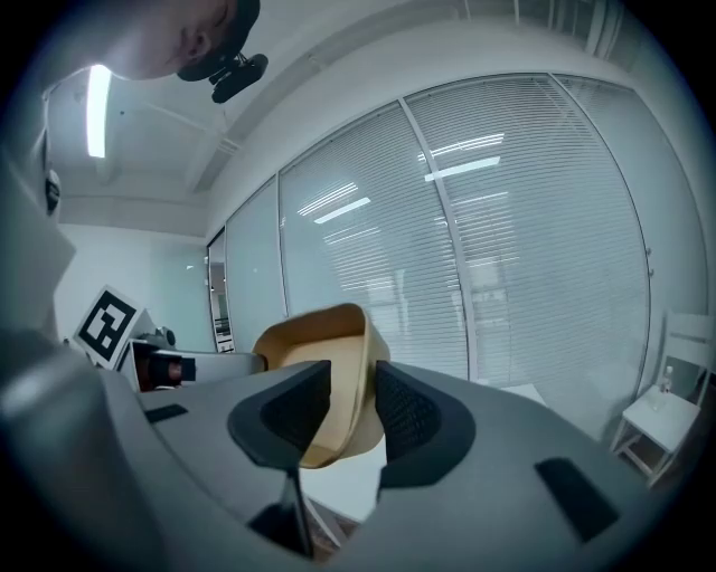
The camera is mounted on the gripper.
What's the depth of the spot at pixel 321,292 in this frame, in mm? 981 millimetres
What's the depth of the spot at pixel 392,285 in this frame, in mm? 788 millimetres
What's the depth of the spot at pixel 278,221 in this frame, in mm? 1155 millimetres
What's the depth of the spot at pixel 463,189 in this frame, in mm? 610 millimetres
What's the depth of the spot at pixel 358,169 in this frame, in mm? 859 millimetres
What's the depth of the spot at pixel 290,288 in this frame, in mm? 1107 millimetres
